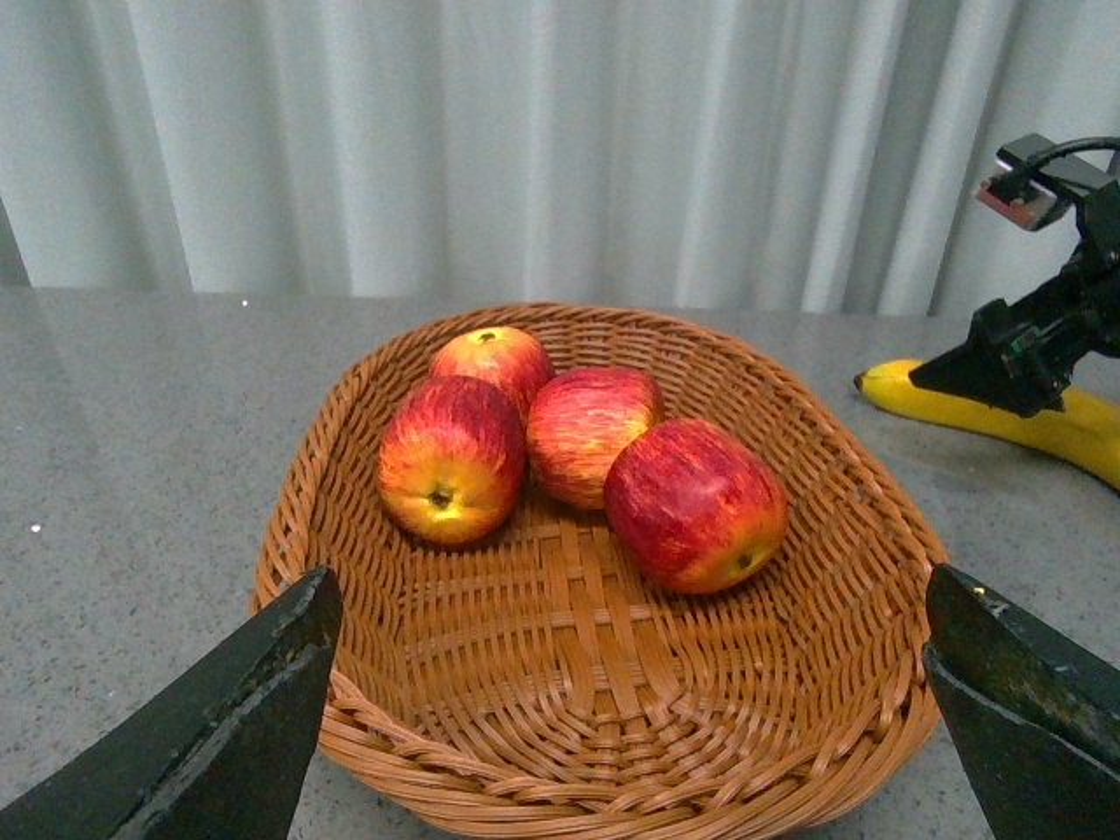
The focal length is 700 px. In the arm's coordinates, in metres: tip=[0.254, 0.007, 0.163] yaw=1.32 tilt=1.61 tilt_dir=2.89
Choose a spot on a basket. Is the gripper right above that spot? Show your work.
Basket: pixel (578, 797)
Going straight down, the gripper lands: below the picture
Offset right in the picture ≈ -0.002 m
Offset up in the picture ≈ 0.020 m
Picture right, in the arm's axes = (cos(yaw), sin(yaw)) = (cos(1.32), sin(1.32)) = (0.248, 0.969)
Picture up, in the arm's axes = (-sin(yaw), cos(yaw)) = (-0.969, 0.248)
Move = offset right × picture right + offset up × picture up = -0.002 × (0.248, 0.969) + 0.020 × (-0.969, 0.248) = (-0.020, 0.003) m
Goal = tip + move = (0.254, 0.007) + (-0.020, 0.003) = (0.234, 0.010) m
Length of the move = √((-0.020)² + 0.003²) = 0.02022 m
Lined up (within 0.02 m)? 0.02022 ≥ 0.02, so no
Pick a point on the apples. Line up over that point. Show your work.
Apples: pixel (692, 501)
Going straight down, the gripper lands: below the picture
Offset right in the picture ≈ 0.044 m
Offset up in the picture ≈ 0.141 m
Picture right, in the arm's axes = (cos(yaw), sin(yaw)) = (cos(1.32), sin(1.32)) = (0.248, 0.969)
Picture up, in the arm's axes = (-sin(yaw), cos(yaw)) = (-0.969, 0.248)
Move = offset right × picture right + offset up × picture up = 0.044 × (0.248, 0.969) + 0.141 × (-0.969, 0.248) = (-0.126, 0.078) m
Goal = tip + move = (0.254, 0.007) + (-0.126, 0.078) = (0.128, 0.085) m
Length of the move = √((-0.126)² + 0.078²) = 0.148 m
Lined up before moving (within 0.02 m)? 0.148 ≥ 0.02, so no
